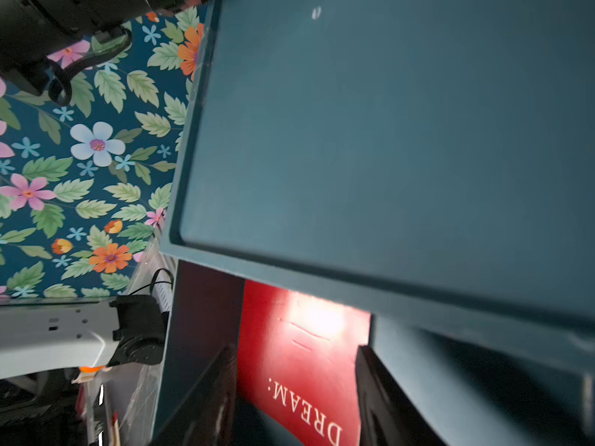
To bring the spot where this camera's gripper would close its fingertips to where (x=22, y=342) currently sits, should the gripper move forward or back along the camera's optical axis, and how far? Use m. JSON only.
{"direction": "forward", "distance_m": 0.167}

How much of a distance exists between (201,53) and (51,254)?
66.9cm

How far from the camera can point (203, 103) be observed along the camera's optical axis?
144 mm

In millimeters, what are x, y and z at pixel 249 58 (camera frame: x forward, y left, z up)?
(122, 24, 76)

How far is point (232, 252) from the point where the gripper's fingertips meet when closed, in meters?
0.04

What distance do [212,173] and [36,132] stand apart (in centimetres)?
55.7

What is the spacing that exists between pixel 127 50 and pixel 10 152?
27.7 cm

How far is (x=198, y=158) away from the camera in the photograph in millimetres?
136

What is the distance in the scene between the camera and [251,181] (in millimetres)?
106

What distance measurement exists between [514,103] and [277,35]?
0.10 meters

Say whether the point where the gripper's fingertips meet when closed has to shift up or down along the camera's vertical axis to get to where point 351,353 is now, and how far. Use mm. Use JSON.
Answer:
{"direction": "down", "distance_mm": 26}

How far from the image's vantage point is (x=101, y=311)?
33.6 centimetres

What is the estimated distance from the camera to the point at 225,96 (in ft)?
0.43

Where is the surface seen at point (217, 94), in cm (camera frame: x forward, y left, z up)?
(13.6, 4.5, 6.7)

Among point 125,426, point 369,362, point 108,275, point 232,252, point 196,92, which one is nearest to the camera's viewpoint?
point 369,362

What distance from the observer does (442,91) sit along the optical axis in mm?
68

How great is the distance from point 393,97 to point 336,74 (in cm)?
2.4

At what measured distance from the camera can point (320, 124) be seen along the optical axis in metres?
0.09

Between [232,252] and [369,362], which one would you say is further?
[232,252]

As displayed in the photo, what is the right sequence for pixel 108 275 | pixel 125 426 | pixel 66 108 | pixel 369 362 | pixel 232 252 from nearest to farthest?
pixel 369 362
pixel 232 252
pixel 66 108
pixel 125 426
pixel 108 275

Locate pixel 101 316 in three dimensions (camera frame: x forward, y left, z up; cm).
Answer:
(33.3, 27.4, -12.1)

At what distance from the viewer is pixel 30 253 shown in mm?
520

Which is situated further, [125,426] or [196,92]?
[125,426]

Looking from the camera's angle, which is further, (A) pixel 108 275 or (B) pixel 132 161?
(A) pixel 108 275

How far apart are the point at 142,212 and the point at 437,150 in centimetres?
71.1

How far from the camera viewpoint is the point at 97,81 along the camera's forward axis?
445 millimetres

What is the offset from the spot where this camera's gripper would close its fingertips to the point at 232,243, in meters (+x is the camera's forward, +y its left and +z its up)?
(0.011, 0.023, 0.041)
